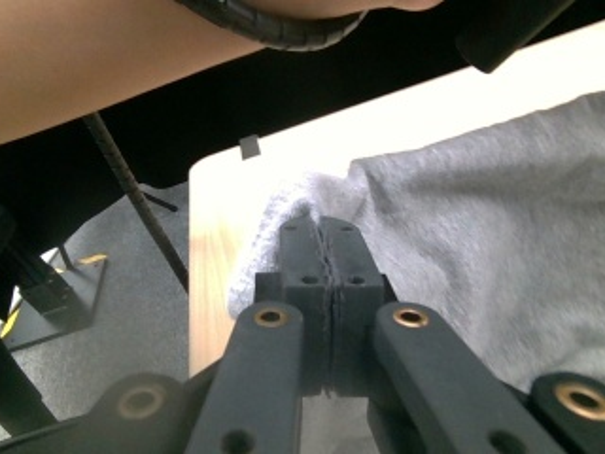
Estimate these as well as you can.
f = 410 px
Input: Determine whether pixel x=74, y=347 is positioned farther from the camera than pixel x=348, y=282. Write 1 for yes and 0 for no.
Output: 1
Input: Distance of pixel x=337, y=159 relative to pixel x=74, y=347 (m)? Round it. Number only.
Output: 1.2
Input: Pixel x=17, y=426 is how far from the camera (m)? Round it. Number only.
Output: 0.4
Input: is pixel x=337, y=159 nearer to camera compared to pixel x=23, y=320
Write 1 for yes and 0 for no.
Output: 1
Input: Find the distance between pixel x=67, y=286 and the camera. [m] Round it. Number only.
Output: 1.4
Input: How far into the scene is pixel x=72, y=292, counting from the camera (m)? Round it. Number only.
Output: 1.4
